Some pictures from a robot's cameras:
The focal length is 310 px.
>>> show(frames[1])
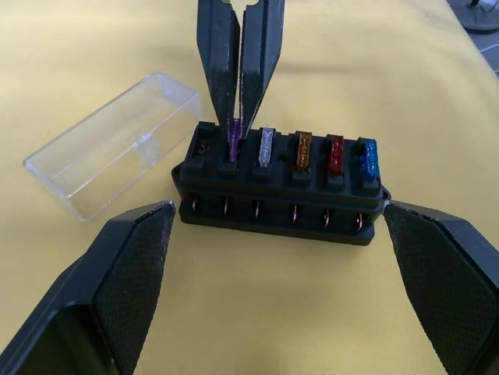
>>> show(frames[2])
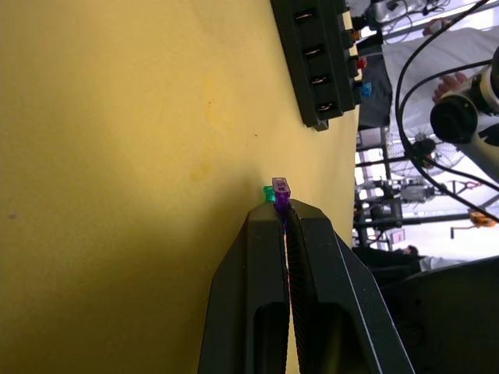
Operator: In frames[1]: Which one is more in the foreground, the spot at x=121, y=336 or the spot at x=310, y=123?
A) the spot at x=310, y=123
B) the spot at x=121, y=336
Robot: B
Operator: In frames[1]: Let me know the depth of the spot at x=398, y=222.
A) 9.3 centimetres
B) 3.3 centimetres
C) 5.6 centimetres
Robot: A
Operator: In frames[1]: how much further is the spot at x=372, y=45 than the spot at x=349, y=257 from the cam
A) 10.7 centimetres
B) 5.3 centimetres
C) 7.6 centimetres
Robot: A
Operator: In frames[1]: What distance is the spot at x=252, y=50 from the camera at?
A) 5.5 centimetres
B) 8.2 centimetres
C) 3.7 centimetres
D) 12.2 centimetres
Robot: D
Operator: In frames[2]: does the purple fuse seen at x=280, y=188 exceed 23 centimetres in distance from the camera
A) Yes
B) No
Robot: B
